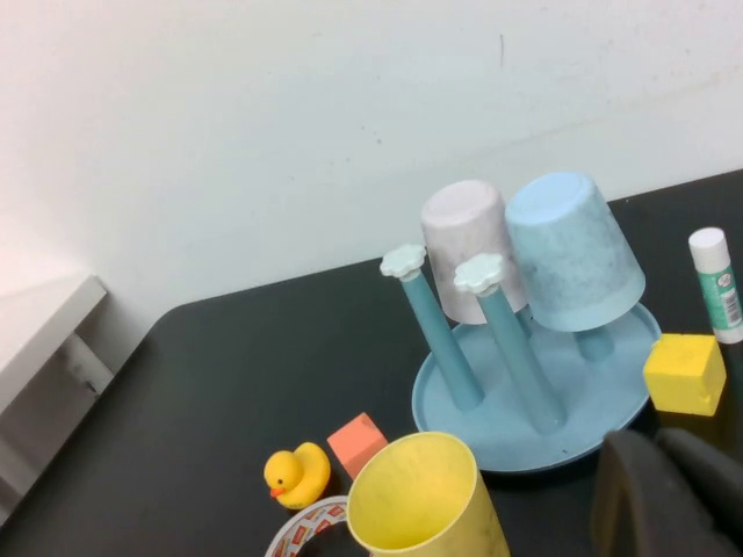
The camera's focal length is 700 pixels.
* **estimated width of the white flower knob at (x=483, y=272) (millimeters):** 27
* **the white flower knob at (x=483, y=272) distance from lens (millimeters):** 360
